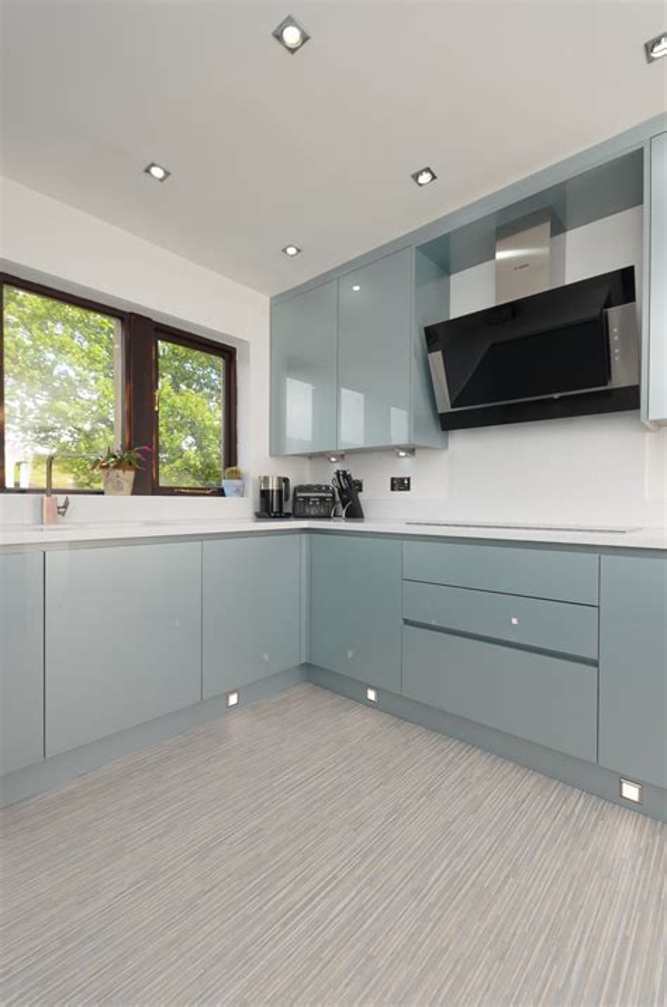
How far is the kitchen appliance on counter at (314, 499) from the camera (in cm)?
288.5
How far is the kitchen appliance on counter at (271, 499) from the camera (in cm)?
295.1
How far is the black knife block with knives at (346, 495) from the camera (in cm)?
290.4
